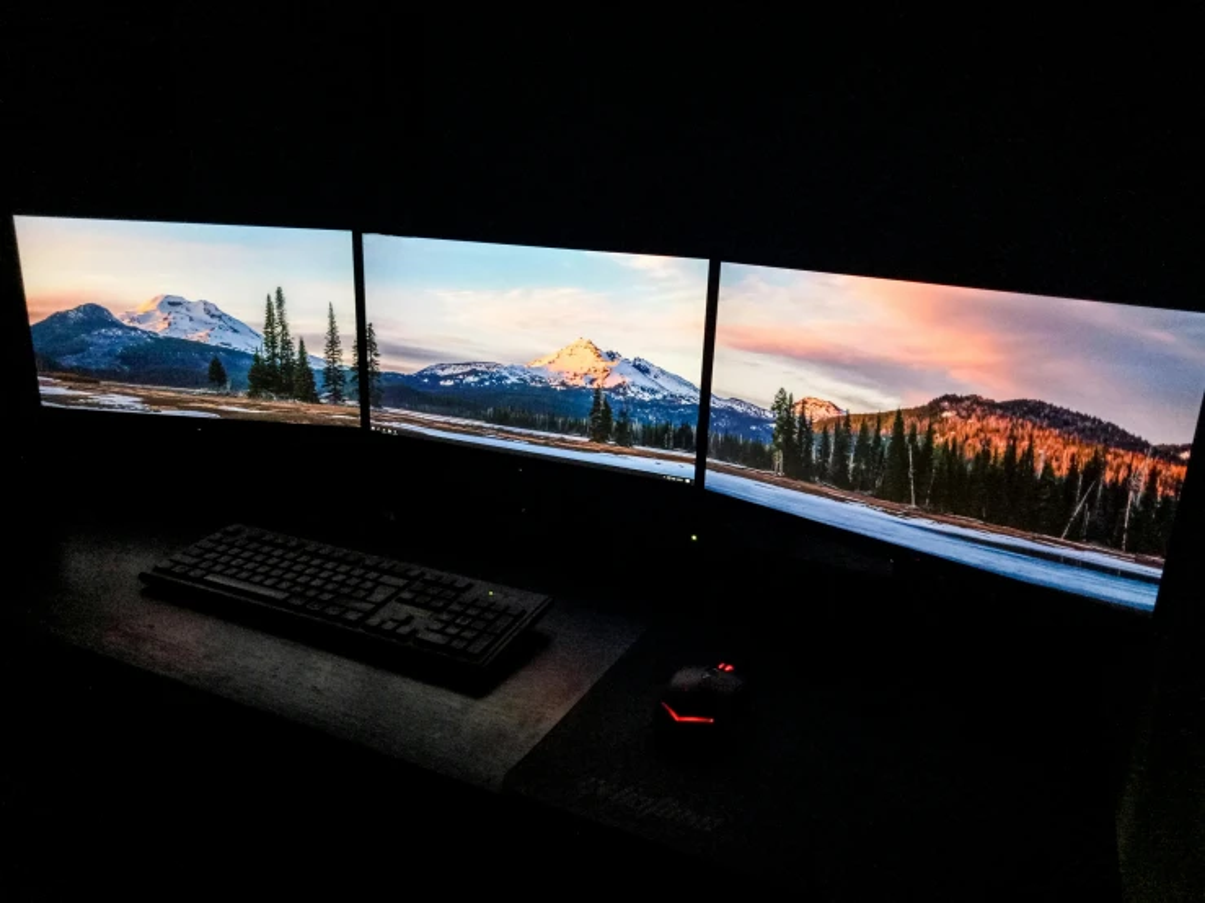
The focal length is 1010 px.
In the real world, how wide is the black mouse seen at (701, 701)? (Unit: centimeters) A rough figure will do. Tell me briefly.
Around 6 cm across.
What would a ruler say the black keyboard seen at (353, 597) is, lengthwise? (Unit: centimeters) A rough figure will do. Answer in a sentence.
I'd say 43 cm.
Seen from the camera, which is farther off, the black keyboard seen at (353, 597) or the black mouse seen at (701, 701)? Answer in a sentence.
The black keyboard is further.
